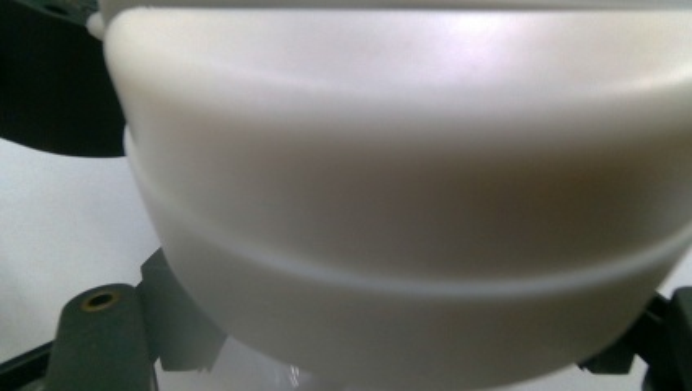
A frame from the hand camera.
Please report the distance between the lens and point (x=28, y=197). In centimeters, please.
approx. 18.6 cm

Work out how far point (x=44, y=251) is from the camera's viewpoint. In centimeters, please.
approx. 15.9 cm

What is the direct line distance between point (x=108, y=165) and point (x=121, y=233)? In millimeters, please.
approx. 66 mm

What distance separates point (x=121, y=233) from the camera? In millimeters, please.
approx. 169 mm

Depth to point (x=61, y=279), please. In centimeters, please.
approx. 14.8 cm

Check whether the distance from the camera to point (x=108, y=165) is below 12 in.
yes

